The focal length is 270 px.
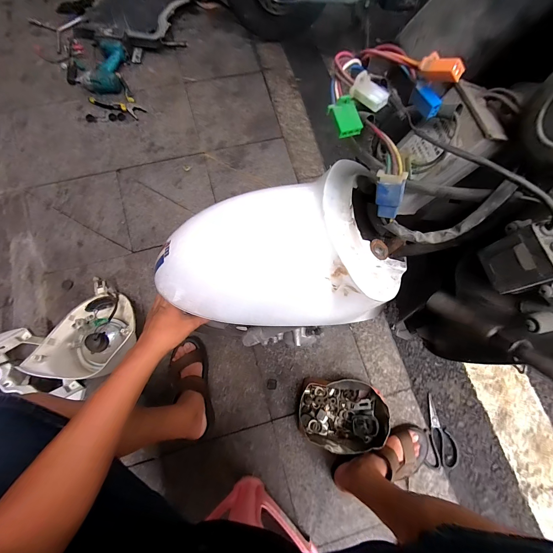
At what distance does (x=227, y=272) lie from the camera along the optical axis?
0.37 meters

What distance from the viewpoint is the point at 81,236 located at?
2.850 ft

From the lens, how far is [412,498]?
46.2cm

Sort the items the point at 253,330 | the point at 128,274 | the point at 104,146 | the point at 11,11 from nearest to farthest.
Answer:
the point at 253,330, the point at 128,274, the point at 104,146, the point at 11,11

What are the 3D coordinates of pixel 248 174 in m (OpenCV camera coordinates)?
(-0.098, -0.359, 0.960)

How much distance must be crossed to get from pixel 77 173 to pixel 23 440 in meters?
0.88

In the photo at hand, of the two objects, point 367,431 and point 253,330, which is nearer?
point 253,330

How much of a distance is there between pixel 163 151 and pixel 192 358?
713mm

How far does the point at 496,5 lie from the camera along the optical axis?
0.535 ft

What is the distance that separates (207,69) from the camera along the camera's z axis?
40.29 inches

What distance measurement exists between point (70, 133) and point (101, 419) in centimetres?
101.8

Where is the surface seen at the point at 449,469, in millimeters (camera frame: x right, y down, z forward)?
(454, 508, 709)

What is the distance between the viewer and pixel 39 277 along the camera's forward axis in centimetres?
82.6

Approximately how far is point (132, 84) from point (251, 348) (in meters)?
1.02

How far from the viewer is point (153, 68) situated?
3.332 ft

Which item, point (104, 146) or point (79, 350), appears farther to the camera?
point (104, 146)

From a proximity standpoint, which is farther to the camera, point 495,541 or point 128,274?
point 128,274

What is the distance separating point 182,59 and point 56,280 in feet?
3.00

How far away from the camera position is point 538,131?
0.536 feet

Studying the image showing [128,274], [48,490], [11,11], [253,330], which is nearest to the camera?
[48,490]

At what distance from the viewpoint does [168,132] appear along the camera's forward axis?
37.95 inches

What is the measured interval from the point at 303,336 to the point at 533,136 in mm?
443

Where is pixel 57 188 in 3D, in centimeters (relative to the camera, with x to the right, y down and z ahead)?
(-72.2, -29.1, 90.0)
